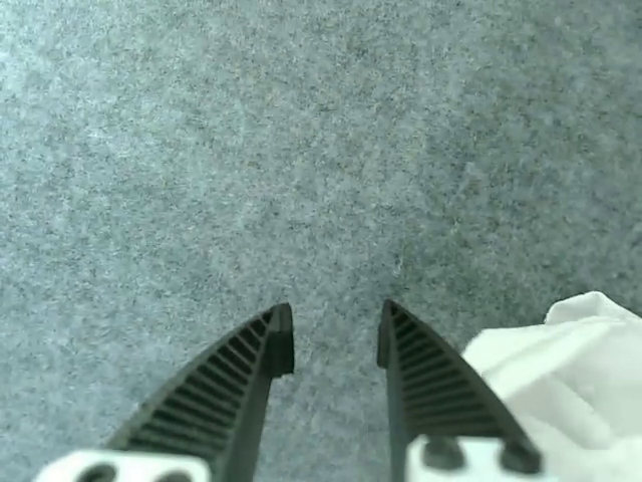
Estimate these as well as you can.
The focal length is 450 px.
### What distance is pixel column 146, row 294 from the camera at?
8.6 inches.

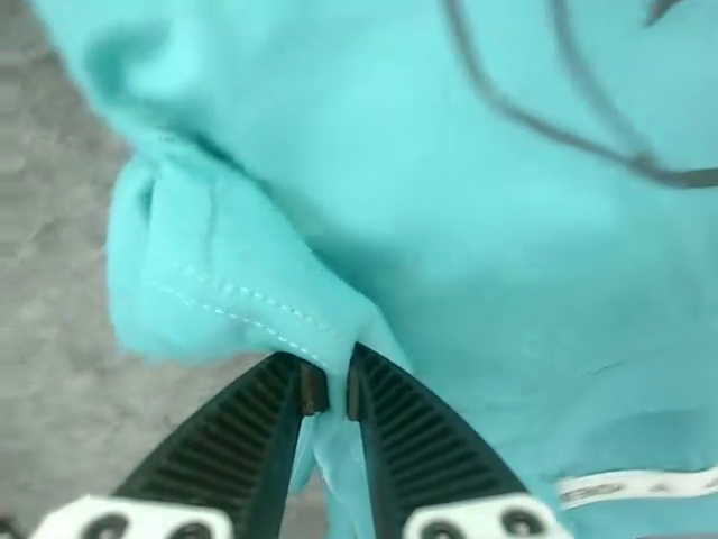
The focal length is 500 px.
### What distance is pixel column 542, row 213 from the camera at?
5.1 inches.

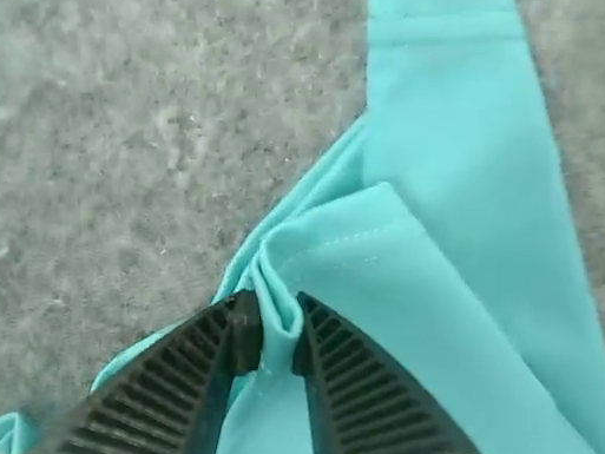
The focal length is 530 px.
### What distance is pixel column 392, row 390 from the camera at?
3.8 inches.

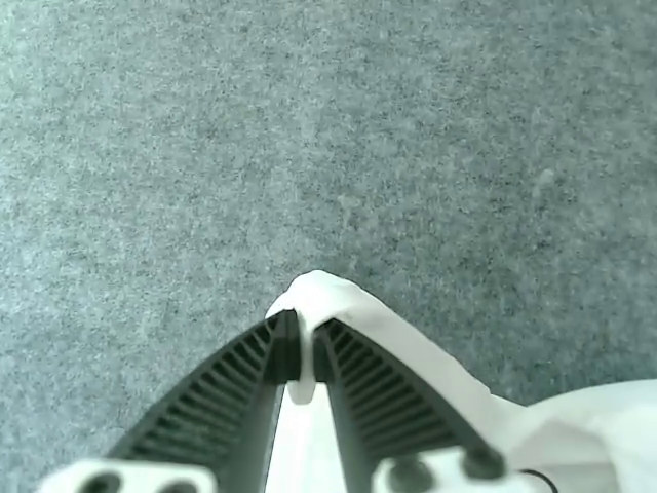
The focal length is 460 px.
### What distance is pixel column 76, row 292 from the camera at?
9.1 inches.

